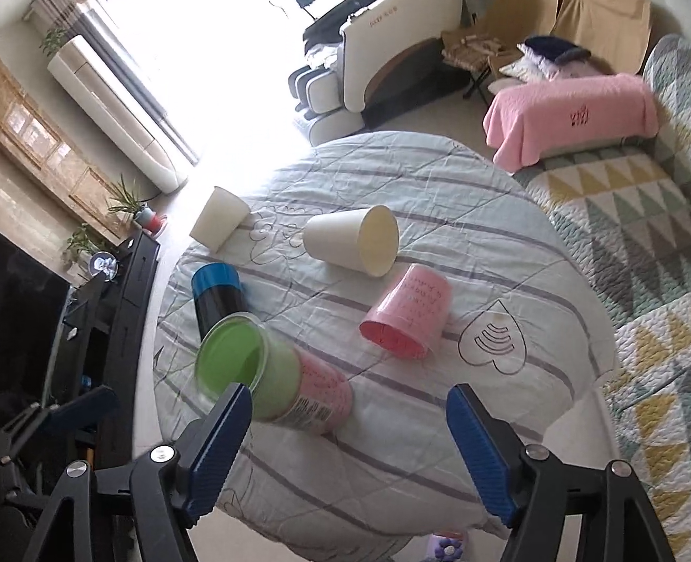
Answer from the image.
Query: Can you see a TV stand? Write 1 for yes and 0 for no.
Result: 1
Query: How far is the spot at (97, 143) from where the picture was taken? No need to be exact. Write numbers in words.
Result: one hundred eighty-seven centimetres
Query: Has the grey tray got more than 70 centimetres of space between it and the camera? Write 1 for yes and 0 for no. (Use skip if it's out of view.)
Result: skip
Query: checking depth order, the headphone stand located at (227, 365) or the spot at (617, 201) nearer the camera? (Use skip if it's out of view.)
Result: skip
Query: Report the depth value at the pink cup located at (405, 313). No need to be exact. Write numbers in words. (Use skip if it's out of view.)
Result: twenty-five centimetres
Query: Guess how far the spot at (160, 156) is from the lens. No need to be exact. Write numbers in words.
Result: two hundred eighteen centimetres
